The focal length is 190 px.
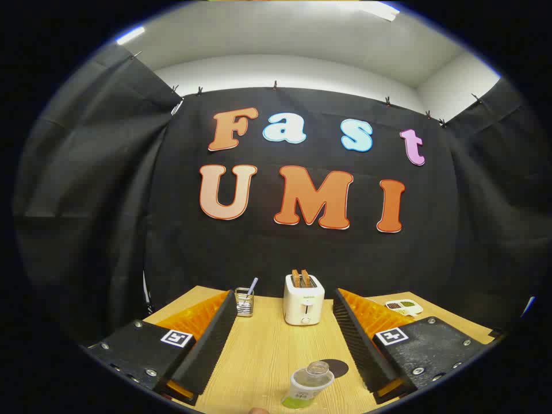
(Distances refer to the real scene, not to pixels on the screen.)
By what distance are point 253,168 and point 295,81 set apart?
35.63 inches

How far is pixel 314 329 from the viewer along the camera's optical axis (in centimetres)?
49.0

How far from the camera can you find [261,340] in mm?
413

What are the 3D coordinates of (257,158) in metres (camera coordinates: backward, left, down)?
(-0.904, 0.091, -0.273)

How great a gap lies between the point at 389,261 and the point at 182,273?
1089mm

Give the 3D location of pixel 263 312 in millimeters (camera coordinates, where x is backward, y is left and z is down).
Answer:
(-611, 55, 458)

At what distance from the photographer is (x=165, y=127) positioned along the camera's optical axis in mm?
979

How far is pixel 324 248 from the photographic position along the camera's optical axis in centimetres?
82.6

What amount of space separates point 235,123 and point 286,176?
48.2 centimetres

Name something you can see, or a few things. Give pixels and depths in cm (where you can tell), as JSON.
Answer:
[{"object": "white toaster", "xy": [303, 299], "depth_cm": 51.5}, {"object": "dark round coaster", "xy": [337, 367]}, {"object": "small white tray", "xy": [403, 306], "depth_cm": 57.4}, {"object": "small clear bottle", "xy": [308, 384]}, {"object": "glass cup", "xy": [244, 302]}, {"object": "wooden table", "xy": [269, 351], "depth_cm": 36.3}]

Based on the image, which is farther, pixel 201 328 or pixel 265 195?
pixel 265 195

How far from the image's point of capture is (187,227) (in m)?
0.876

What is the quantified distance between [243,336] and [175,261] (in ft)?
2.016

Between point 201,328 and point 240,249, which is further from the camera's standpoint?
point 240,249

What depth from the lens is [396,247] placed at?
82.7 cm

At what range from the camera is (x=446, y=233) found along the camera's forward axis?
0.830 meters

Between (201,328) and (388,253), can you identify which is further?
(388,253)

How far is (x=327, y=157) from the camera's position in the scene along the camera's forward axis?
0.896 m
